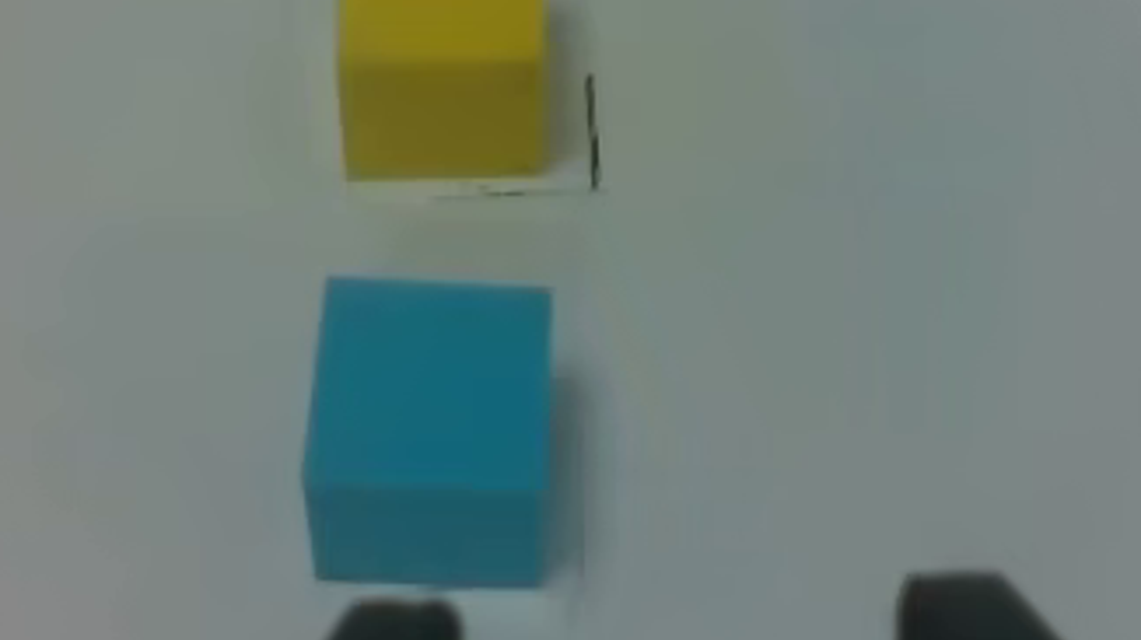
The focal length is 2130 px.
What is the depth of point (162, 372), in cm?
41.1
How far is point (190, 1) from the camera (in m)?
0.471
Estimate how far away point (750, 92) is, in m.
0.464
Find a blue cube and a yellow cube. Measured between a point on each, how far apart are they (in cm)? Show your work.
Blue cube: pixel (435, 428), depth ≈ 36.4 cm
Yellow cube: pixel (439, 40), depth ≈ 41.3 cm
Gap in the image plane ≈ 6.9 cm
Depth gap = 41.3 - 36.4 = 4.9 cm
Straight-line distance = sqrt(gap in the image plane^2 + depth gap^2) = sqrt(6.9^2 + 4.9^2) = 8.5 cm
